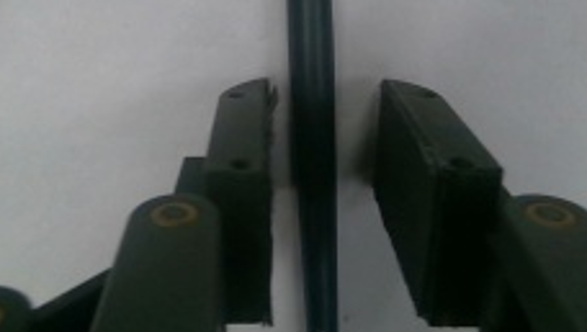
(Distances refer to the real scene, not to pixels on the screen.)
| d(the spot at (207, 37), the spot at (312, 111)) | 2.6cm. |
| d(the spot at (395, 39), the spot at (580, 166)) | 4.6cm. |
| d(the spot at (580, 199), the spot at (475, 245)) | 5.3cm. |
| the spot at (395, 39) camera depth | 10.5cm. |
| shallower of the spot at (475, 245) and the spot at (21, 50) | The spot at (475, 245). |
